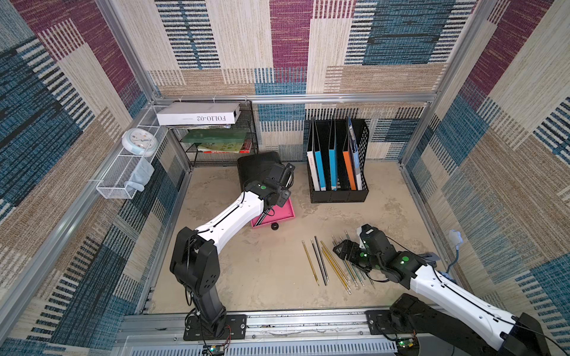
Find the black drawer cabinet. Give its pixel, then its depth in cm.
(249, 173), 97.5 cm
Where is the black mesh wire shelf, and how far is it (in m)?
(202, 145), 1.016 m
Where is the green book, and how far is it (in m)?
(234, 135), 1.045 m
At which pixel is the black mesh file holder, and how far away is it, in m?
(360, 126), 1.052 m
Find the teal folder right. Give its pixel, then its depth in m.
(333, 152), 0.853 m
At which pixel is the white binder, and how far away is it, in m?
(312, 162), 0.882 m
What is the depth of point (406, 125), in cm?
110.7
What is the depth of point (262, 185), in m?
0.629
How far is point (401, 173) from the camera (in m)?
1.192
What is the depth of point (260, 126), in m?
1.094
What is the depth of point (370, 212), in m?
1.028
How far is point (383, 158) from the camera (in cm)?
126.5
